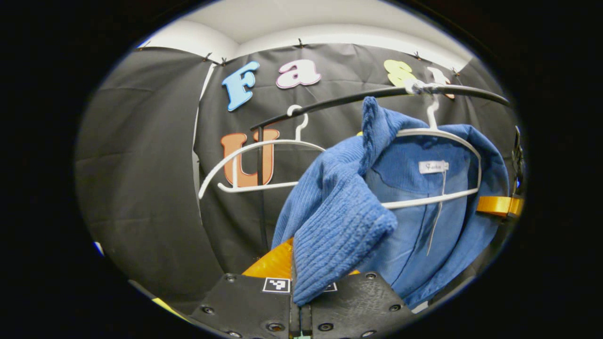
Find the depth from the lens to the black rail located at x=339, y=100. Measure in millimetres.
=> 208
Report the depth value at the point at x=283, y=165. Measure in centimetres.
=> 57.5
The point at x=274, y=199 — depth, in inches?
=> 23.2
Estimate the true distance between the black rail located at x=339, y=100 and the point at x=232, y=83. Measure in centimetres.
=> 71.3
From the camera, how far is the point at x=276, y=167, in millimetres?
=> 581
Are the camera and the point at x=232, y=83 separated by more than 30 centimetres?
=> Yes
